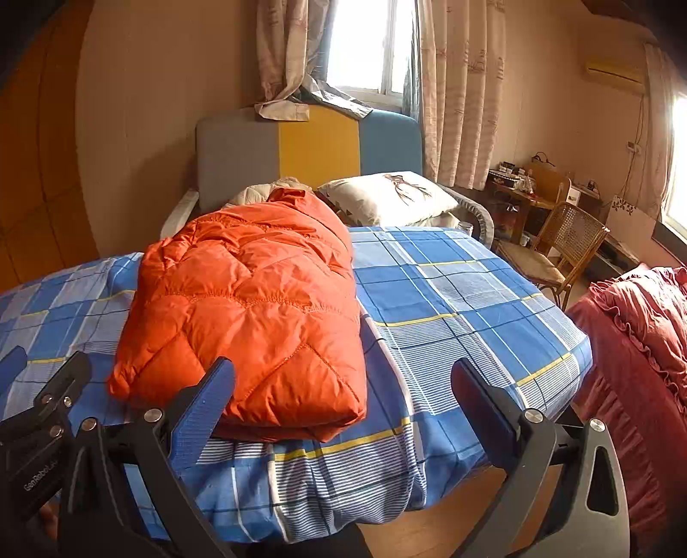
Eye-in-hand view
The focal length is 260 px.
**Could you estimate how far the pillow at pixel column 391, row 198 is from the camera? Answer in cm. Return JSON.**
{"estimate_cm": 90.1}

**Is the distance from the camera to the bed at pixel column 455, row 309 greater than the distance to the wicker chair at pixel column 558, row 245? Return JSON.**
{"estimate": false}

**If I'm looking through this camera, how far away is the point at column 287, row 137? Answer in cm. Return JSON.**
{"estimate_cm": 102.1}

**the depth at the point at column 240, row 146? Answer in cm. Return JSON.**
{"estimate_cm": 97.3}

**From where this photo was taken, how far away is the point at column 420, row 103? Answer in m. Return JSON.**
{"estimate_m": 1.152}

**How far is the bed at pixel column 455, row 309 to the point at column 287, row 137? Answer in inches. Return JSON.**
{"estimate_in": 40.4}

